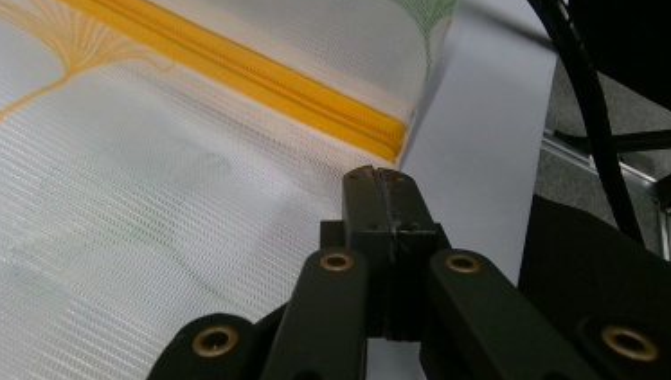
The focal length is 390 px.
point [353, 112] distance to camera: 5.1 inches
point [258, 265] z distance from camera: 3.8 inches
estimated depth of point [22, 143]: 3.8 inches
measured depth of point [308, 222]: 4.2 inches
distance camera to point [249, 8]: 5.6 inches
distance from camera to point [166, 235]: 3.7 inches
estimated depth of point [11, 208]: 3.5 inches
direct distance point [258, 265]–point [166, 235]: 0.9 inches
